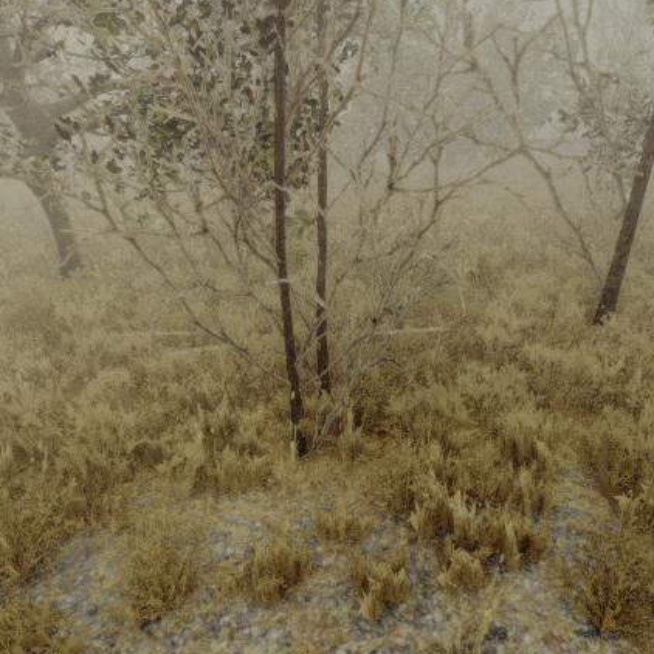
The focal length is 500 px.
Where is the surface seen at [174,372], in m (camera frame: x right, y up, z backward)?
(-1.50, -0.46, -4.97)

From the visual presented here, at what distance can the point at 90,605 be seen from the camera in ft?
9.37

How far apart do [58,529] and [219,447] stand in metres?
1.61

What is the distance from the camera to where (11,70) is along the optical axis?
6.47 m

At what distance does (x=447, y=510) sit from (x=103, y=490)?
8.51ft

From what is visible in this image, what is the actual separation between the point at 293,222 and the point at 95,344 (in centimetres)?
260

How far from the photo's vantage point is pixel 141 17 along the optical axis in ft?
16.7

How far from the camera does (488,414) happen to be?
14.9ft

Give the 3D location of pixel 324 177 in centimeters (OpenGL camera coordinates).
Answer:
(-1, 136, -456)

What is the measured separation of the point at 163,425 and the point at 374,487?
1.90 m

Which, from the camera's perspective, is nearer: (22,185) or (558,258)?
(558,258)

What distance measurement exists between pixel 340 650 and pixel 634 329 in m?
4.70

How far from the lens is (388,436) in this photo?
4.52 metres

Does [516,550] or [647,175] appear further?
[647,175]

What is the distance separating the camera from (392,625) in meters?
2.67

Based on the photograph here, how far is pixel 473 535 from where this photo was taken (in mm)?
3105

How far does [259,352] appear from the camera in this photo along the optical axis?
4.98 m

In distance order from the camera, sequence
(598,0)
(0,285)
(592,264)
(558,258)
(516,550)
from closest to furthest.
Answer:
1. (516,550)
2. (592,264)
3. (0,285)
4. (558,258)
5. (598,0)

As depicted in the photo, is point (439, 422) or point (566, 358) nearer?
point (439, 422)

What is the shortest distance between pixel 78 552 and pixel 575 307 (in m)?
5.98

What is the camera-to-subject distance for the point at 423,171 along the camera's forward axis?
18.8 metres

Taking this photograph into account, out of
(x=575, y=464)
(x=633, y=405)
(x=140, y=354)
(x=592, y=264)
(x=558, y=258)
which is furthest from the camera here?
(x=558, y=258)

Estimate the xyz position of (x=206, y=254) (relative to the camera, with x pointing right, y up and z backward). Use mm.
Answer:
(-1989, 1196, -8411)
